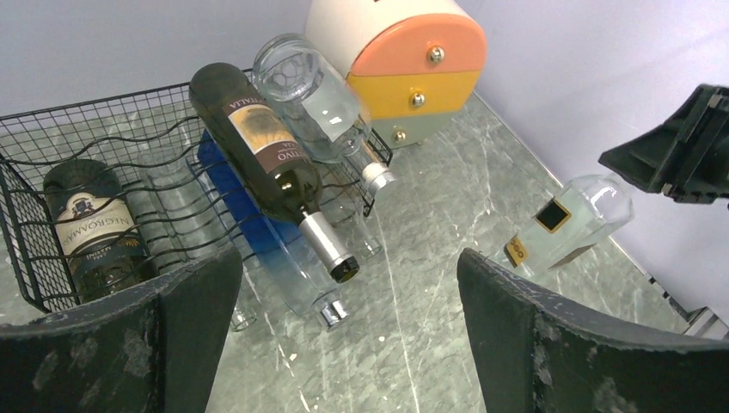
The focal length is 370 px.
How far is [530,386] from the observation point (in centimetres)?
8.7

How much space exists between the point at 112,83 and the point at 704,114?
69.5 cm

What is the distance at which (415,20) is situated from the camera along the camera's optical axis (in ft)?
1.466

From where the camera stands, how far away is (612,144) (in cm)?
67.4

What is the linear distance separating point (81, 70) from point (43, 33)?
0.058 m

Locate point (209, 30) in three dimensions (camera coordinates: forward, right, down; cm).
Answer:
(54.8, -22.9, -26.5)

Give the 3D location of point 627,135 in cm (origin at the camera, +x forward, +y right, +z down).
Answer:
(64.8, 46.7, -12.9)

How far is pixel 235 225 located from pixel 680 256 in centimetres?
73.5

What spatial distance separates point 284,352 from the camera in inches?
17.13

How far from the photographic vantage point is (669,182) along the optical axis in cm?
33.1

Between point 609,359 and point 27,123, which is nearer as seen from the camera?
point 609,359

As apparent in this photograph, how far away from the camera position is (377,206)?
58.9 cm

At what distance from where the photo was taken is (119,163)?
0.510 m

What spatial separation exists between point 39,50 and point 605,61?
851mm

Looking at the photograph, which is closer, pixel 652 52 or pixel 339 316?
pixel 339 316

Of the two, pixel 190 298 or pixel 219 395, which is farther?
pixel 219 395

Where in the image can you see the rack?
(216, 199)

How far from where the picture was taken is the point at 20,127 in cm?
51.5

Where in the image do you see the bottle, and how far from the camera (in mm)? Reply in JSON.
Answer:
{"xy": [567, 225], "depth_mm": 453}
